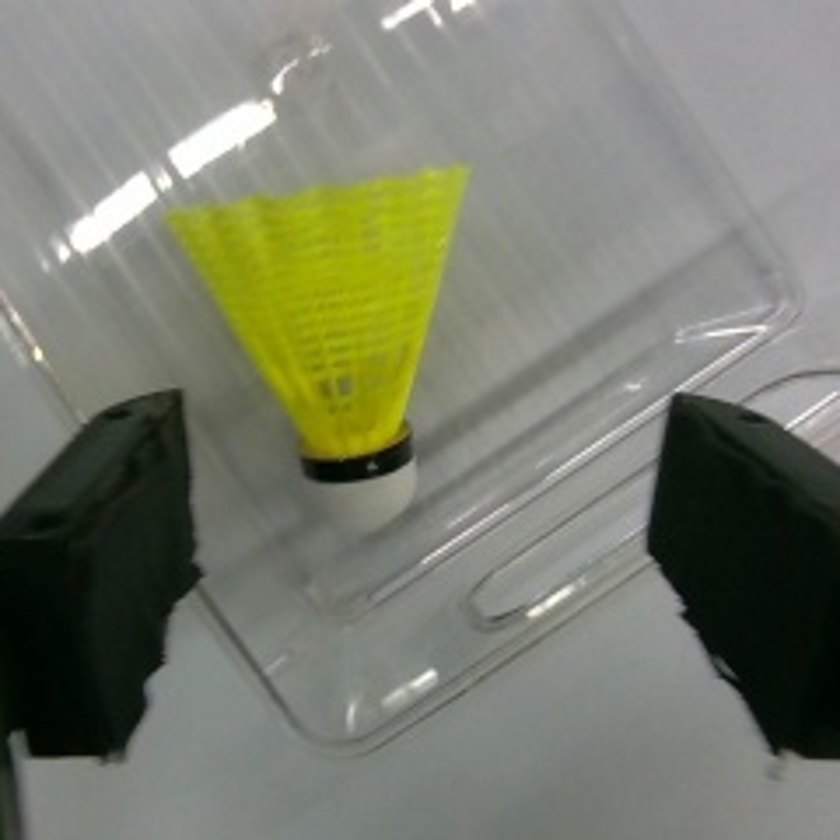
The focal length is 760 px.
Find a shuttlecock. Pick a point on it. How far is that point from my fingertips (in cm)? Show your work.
Where the fingertips would meet: pixel (422, 463), depth ≈ 11.2 cm
Shuttlecock: pixel (320, 260), depth ≈ 15.5 cm
Forward = object depth - fingertip depth = 15.5 - 11.2 = 4.3 cm
Right of the fingertips ≈ -1.7 cm
Down from the fingertips ≈ -3.9 cm
Distance = √(forward² + right² + down²) = √(4.3² + (-1.7)² + (-3.9)²) = 6.0 cm
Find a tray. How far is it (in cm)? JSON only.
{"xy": [768, 215], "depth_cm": 19.4}
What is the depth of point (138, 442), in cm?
9.2
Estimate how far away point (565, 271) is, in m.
0.193
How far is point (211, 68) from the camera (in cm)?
18.9
